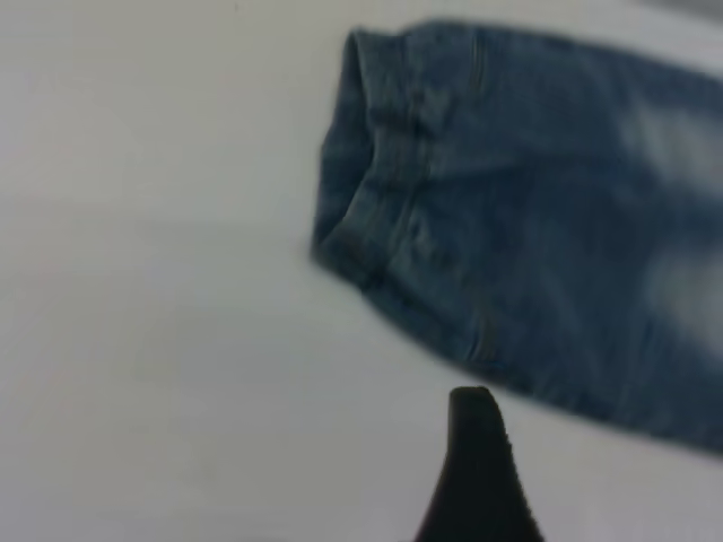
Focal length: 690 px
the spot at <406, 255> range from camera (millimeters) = 494
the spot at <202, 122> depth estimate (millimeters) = 520
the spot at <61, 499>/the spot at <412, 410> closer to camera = spot at <61, 499>
